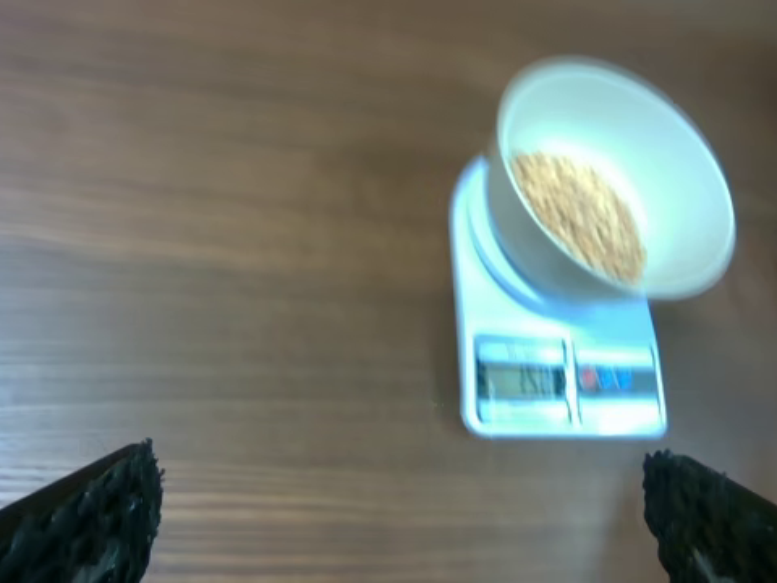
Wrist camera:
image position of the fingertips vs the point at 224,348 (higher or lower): lower
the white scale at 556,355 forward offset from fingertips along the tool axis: 23 cm
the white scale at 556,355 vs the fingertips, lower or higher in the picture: higher
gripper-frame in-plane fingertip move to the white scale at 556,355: right by 9 cm, down by 12 cm
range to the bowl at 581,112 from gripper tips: 34 cm
